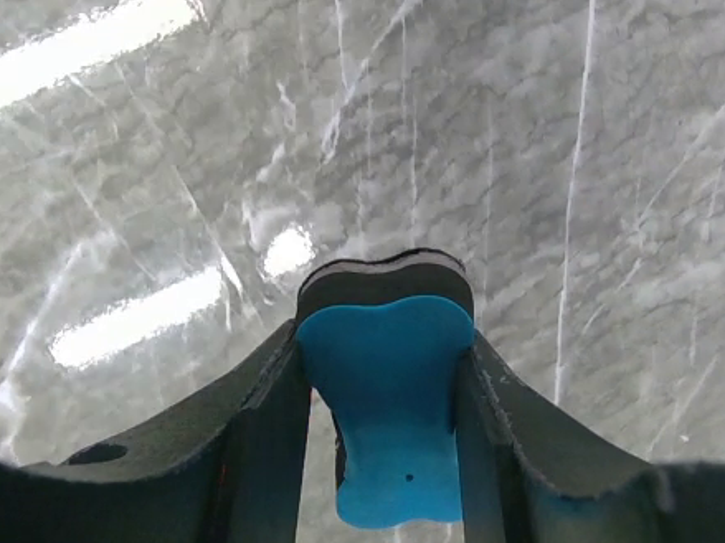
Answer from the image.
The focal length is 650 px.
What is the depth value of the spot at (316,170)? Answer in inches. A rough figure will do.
11
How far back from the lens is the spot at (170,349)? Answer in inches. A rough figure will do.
12
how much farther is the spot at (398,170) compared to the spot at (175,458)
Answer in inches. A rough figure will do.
8
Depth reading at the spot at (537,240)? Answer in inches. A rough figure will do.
12
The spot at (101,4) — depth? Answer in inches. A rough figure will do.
9
